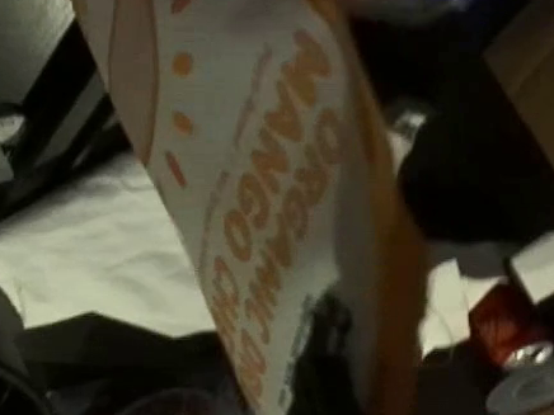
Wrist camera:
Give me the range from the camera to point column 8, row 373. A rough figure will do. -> 44 cm
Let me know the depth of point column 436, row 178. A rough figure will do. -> 92 cm
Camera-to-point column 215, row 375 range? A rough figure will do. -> 106 cm
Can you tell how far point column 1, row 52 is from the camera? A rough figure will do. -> 63 cm
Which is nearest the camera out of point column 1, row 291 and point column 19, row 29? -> point column 19, row 29
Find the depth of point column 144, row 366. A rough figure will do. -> 102 cm
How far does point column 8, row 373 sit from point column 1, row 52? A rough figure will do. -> 27 cm
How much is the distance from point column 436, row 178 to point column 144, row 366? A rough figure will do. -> 38 cm
